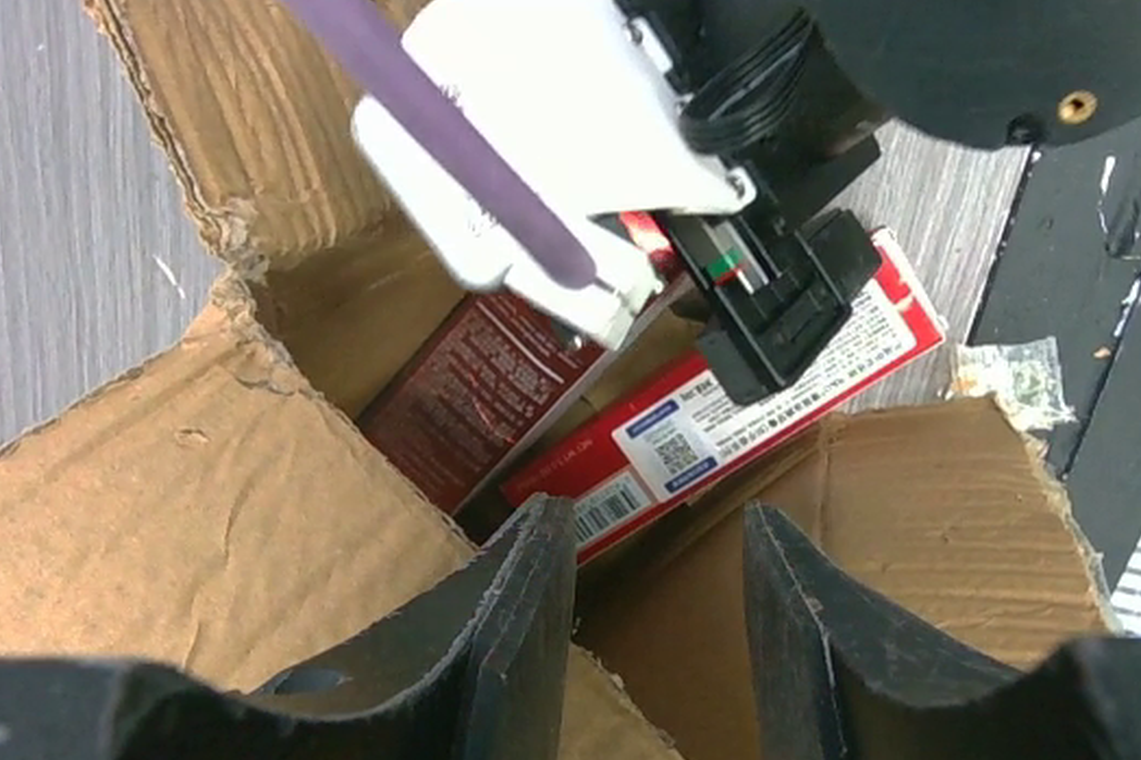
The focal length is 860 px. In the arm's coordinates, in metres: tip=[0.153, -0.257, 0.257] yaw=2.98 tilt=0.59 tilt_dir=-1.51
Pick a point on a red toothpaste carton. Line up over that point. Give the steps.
Red toothpaste carton: at (676, 436)
Where the gripper would land: (741, 286)
Gap right in the image ≈ -0.022 m
Gap up in the image ≈ -0.051 m
Image right, in the arm's axes = (cos(yaw), sin(yaw)) = (cos(2.98), sin(2.98)) = (-0.987, 0.161)
Image up, in the arm's axes = (-sin(yaw), cos(yaw)) = (-0.161, -0.987)
Move = gap right × image right + gap up × image up = -0.022 × (-0.987, 0.161) + (-0.051) × (-0.161, -0.987) = (0.030, 0.047) m
New position = tip + move = (0.153, -0.257) + (0.030, 0.047) = (0.183, -0.210) m
Length of the move = √(0.030² + 0.047²) = 0.056 m
Already lined up (within 0.02 m)? 0.056 ≥ 0.02, so no
